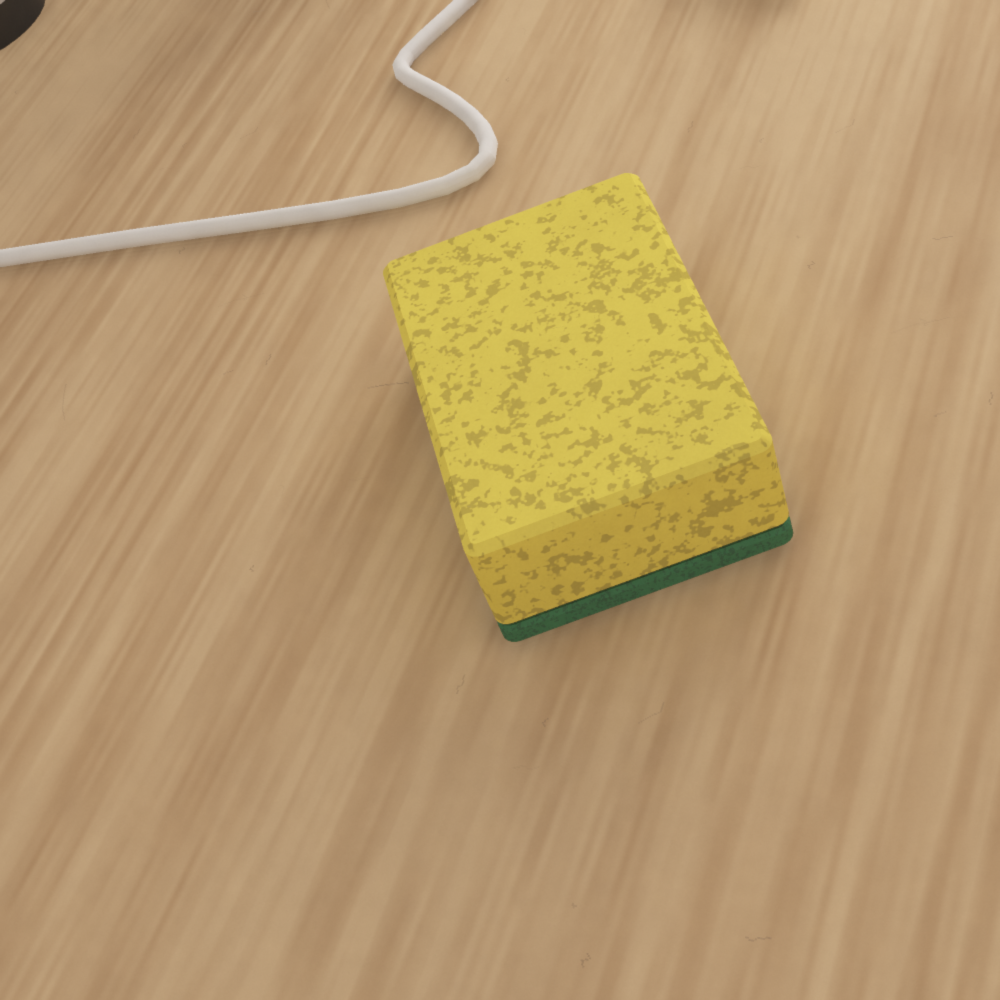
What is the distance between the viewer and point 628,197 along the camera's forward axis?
424 millimetres

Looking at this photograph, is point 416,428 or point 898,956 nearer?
point 898,956

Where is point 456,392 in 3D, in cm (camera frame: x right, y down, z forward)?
(-1.0, -2.5, 39.3)

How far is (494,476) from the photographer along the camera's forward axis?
0.372m

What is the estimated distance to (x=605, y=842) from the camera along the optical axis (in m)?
0.343

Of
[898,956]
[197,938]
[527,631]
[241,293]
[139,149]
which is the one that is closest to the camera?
[898,956]

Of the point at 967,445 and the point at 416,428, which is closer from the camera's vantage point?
the point at 967,445

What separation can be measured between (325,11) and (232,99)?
0.052m

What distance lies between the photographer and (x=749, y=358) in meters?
0.423

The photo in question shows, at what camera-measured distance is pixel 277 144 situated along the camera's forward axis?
1.795 feet

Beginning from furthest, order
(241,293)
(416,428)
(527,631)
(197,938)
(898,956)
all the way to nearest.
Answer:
(241,293) → (416,428) → (527,631) → (197,938) → (898,956)

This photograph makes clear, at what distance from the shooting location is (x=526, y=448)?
14.76 inches

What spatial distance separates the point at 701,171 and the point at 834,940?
0.240 metres

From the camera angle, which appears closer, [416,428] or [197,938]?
[197,938]

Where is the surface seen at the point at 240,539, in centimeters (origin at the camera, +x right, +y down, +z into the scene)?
(-6.7, 1.0, 43.1)

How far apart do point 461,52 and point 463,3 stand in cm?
2.3

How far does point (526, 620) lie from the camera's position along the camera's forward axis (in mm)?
380

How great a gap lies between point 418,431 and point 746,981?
0.178 meters

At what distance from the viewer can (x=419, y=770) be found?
0.368m

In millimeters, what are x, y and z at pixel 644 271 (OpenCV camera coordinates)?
(35, -55, 403)

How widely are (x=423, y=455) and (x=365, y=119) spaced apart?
15.9 centimetres

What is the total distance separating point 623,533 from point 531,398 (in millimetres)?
41

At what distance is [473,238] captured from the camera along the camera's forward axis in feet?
1.410
